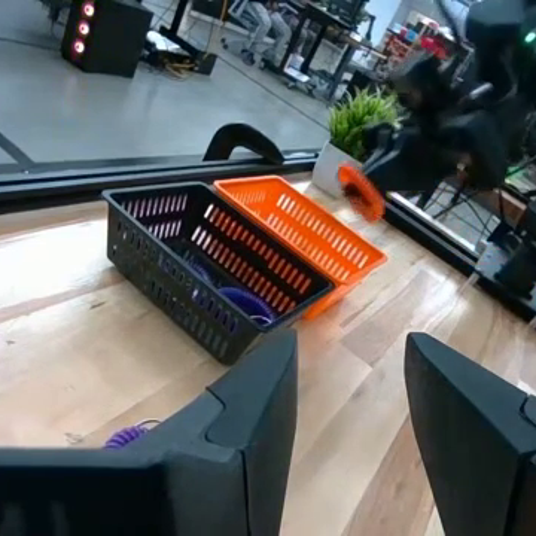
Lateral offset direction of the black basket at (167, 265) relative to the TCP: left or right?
left
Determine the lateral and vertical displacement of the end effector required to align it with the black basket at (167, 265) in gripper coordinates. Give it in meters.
0.112 meters left, 0.050 meters down
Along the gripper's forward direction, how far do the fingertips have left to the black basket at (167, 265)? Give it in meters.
0.207 meters
